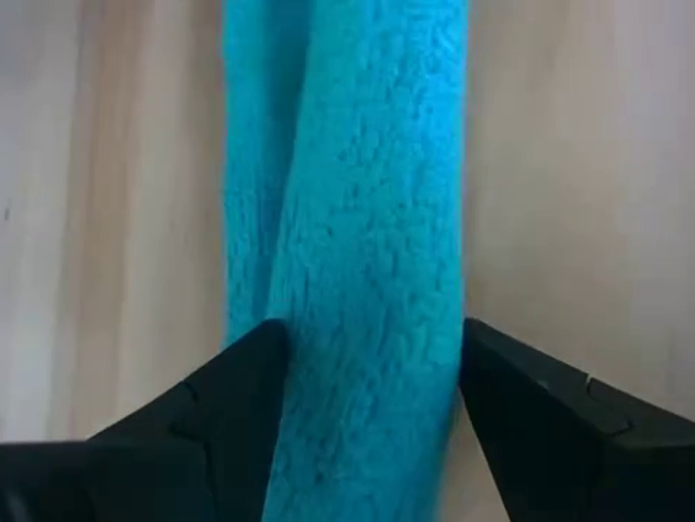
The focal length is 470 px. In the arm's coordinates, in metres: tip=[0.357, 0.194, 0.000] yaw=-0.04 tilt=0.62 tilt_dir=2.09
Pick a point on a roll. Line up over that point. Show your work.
Roll: pixel (362, 290)
Spot straight below the gripper: (384, 338)
Gap right in the image ≈ 0.001 m
Gap up in the image ≈ 0.009 m
Image right, in the arm's axes = (cos(yaw), sin(yaw)) = (cos(-0.04), sin(-0.04)) = (0.999, -0.040)
Image up, in the arm's axes = (-sin(yaw), cos(yaw)) = (0.040, 0.999)
Move = gap right × image right + gap up × image up = 0.001 × (0.999, -0.040) + 0.009 × (0.040, 0.999) = (0.001, 0.009) m
Target = tip + move = (0.357, 0.194) + (0.001, 0.009) = (0.358, 0.203) m
Length of the move = √(0.001² + 0.009²) = 0.009 m
Lined up to begin with (within 0.02 m)? 0.009 < 0.02, so yes
